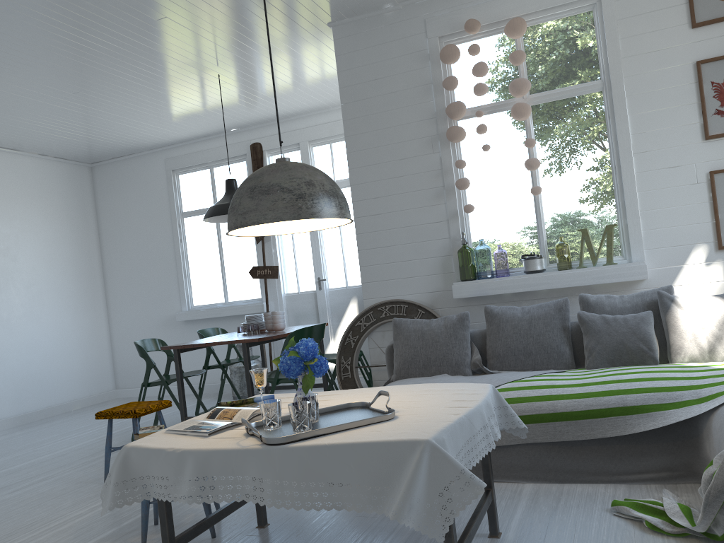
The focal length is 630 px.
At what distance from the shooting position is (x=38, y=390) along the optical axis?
8490 mm

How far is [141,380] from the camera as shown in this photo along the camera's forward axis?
9594mm

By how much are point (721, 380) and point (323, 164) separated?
5.90 metres

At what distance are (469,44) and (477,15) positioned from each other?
24 centimetres

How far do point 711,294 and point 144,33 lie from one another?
5065 mm

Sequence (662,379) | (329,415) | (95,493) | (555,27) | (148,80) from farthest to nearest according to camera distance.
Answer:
1. (148,80)
2. (555,27)
3. (95,493)
4. (662,379)
5. (329,415)

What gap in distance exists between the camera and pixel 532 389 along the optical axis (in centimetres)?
391

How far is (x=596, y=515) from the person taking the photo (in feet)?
10.3

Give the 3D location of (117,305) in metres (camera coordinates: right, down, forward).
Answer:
(-3.78, 0.35, 9.71)

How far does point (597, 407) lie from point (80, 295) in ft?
26.2

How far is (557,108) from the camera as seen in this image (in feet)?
16.6

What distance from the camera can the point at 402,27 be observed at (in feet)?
17.8

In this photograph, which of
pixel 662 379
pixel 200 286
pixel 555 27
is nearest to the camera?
pixel 662 379

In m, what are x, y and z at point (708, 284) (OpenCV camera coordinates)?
(2.57, 0.01, 4.65)

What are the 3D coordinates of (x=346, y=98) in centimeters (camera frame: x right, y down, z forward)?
(-14, -166, 565)

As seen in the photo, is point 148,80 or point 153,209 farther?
point 153,209

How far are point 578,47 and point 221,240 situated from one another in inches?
223

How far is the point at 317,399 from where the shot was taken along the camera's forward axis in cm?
268

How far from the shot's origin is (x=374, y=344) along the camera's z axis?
5.64 meters

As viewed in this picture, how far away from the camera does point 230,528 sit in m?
3.55

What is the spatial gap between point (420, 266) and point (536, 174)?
1229mm

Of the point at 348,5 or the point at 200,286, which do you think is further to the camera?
the point at 200,286
